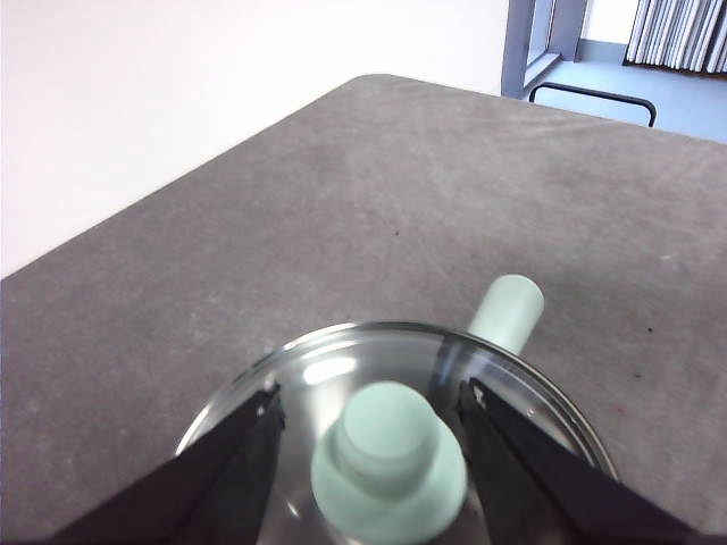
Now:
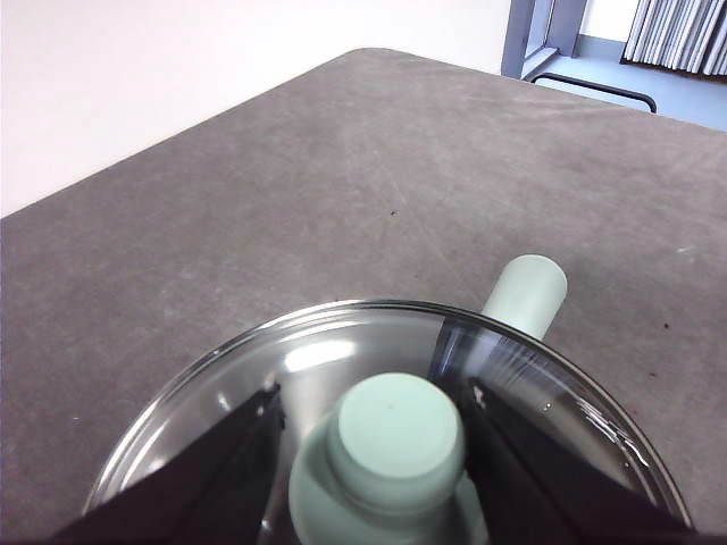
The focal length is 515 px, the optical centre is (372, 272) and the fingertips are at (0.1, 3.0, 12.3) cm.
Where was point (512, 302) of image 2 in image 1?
[494, 319]
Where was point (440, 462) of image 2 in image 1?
[420, 446]
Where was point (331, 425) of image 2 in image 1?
[338, 423]
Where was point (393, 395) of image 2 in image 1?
[384, 399]
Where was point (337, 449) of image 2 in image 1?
[343, 440]
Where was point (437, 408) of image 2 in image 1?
[418, 407]
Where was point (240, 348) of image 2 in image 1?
[266, 367]
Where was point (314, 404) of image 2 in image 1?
[330, 409]
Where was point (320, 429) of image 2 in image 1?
[332, 427]
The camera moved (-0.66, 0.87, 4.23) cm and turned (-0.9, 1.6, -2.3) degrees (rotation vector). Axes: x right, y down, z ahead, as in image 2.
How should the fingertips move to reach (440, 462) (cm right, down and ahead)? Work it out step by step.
Match in image 1: (420, 446)
Lens distortion: small
Without the rotation = (420, 446) rotated by (0.9, -1.6, 2.3) degrees = (399, 438)
Disparity in x = 399 - 440 = -41 px
Pixels from centre = 399 - 372 = 27 px
Depth = (focal length · move right - pixels from centre · move ahead) / disparity = (515 · (-0.66) - 27 · 4.23) / (-41) = (-339.9 - 114.21) / (-41) = -454.11 / (-41) = 11.1 cm
Right of the camera = (x - centre x) · depth / focal length = (440 - 372) · 11.1 / 515 = 1.5 cm
Down from the camera = (y - centre y) · depth / focal length = (462 - 272) · 11.1 / 515 = 4.1 cm
From the fingertips = (right, down, depth) - fingertips = (1.5, 4.1, 11.1) - (0.1, 3.0, 12.3) = (1.4, 1.1, -1.2) cm
Is that point where the fingertips would close? yes
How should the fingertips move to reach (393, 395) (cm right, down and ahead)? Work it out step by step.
Match in image 1: (384, 399)
Lens distortion: small
Without the rotation = (384, 399) rotated by (0.9, -1.6, 2.3) degrees = (365, 391)
Disparity in x = 365 - 393 = -28 px
Pixels from centre = 365 - 372 = -7 px
Depth = (focal length · move right - pixels from centre · move ahead) / disparity = (515 · (-0.66) - (-7) · 4.23) / (-28) = (-339.9 - (-29.61)) / (-28) = -310.29 / (-28) = 11.1 cm
Right of the camera = (x - centre x) · depth / focal length = (393 - 372) · 11.1 / 515 = 0.5 cm
Down from the camera = (y - centre y) · depth / focal length = (395 - 272) · 11.1 / 515 = 2.7 cm
From the fingertips = (right, down, depth) - fingertips = (0.5, 2.7, 11.1) - (0.1, 3.0, 12.3) = (0.4, -0.3, -1.2) cm
Is that point where the fingertips would close? yes
